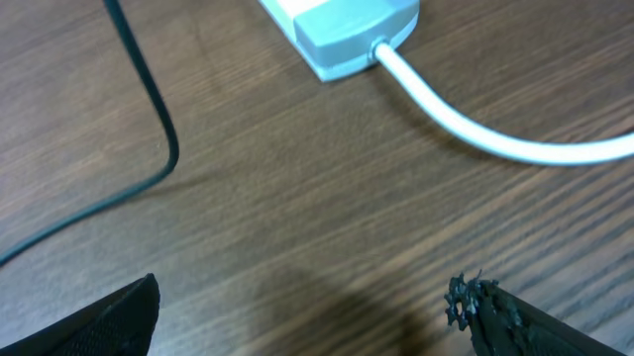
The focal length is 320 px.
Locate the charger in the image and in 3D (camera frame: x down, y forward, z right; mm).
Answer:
(344, 34), at (-68, 152, 14)

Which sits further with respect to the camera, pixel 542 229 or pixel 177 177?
pixel 177 177

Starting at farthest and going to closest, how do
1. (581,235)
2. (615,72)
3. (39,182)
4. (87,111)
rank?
1. (87,111)
2. (39,182)
3. (615,72)
4. (581,235)

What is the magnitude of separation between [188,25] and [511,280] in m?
0.238

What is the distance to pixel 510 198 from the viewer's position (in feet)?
0.415

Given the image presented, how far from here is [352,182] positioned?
142 mm

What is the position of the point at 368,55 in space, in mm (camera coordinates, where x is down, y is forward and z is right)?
(-62, 165, 28)

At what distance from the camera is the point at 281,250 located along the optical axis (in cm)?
13.2

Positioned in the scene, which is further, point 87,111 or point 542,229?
point 87,111

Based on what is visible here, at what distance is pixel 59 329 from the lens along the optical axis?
6.2 centimetres

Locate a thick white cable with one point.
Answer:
(495, 138)

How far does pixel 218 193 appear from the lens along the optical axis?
0.495 feet

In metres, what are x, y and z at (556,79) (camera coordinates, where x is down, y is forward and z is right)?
(-0.045, 0.148, 0.112)

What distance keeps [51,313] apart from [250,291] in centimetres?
8.9

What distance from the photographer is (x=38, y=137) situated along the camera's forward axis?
0.192m

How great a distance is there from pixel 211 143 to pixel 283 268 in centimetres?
7.7

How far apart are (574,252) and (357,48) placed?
12.4cm

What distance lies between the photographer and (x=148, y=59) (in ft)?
0.688

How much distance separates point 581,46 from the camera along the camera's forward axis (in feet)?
0.504
